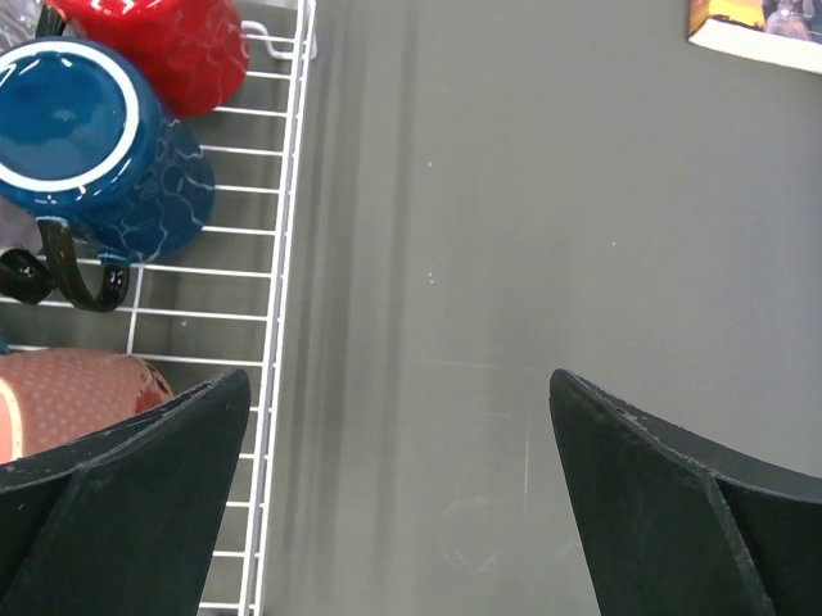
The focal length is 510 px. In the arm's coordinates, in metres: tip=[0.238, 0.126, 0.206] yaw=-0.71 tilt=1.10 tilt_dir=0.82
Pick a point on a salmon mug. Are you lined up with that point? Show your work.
Salmon mug: pixel (61, 394)
Going straight down, the gripper lands at: (377, 406)
Error right in the picture ≈ -0.131 m
Error up in the picture ≈ -0.001 m
Picture right, in the arm's axes = (cos(yaw), sin(yaw)) = (cos(-0.71), sin(-0.71)) = (0.758, -0.652)
Picture up, in the arm's axes = (-sin(yaw), cos(yaw)) = (0.652, 0.758)
Move = error right * picture right + error up * picture up = -0.131 * (0.758, -0.652) + (-0.001) * (0.652, 0.758) = (-0.100, 0.085) m
New position = tip + move = (0.238, 0.126) + (-0.100, 0.085) = (0.138, 0.211) m
Length of the move = sqrt((-0.100)^2 + 0.085^2) = 0.131 m
Lined up (within 0.02 m)? 0.131 >= 0.02, so no
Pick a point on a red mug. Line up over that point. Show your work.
Red mug: pixel (186, 45)
Going straight down, the gripper lands at: (377, 406)
Error right in the picture ≈ -0.107 m
Error up in the picture ≈ 0.183 m
Picture right, in the arm's axes = (cos(yaw), sin(yaw)) = (cos(-0.71), sin(-0.71)) = (0.758, -0.652)
Picture up, in the arm's axes = (-sin(yaw), cos(yaw)) = (0.652, 0.758)
Move = error right * picture right + error up * picture up = -0.107 * (0.758, -0.652) + 0.183 * (0.652, 0.758) = (0.038, 0.208) m
New position = tip + move = (0.238, 0.126) + (0.038, 0.208) = (0.276, 0.334) m
Length of the move = sqrt(0.038^2 + 0.208^2) = 0.211 m
Lined up already (within 0.02 m)? 0.211 >= 0.02, so no
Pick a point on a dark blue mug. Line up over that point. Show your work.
Dark blue mug: pixel (112, 176)
Going straight down, the gripper lands at: (377, 406)
Error right in the picture ≈ -0.120 m
Error up in the picture ≈ 0.092 m
Picture right, in the arm's axes = (cos(yaw), sin(yaw)) = (cos(-0.71), sin(-0.71)) = (0.758, -0.652)
Picture up, in the arm's axes = (-sin(yaw), cos(yaw)) = (0.652, 0.758)
Move = error right * picture right + error up * picture up = -0.120 * (0.758, -0.652) + 0.092 * (0.652, 0.758) = (-0.031, 0.148) m
New position = tip + move = (0.238, 0.126) + (-0.031, 0.148) = (0.207, 0.274) m
Length of the move = sqrt((-0.031)^2 + 0.148^2) = 0.151 m
Lined up already (within 0.02 m)? 0.151 >= 0.02, so no
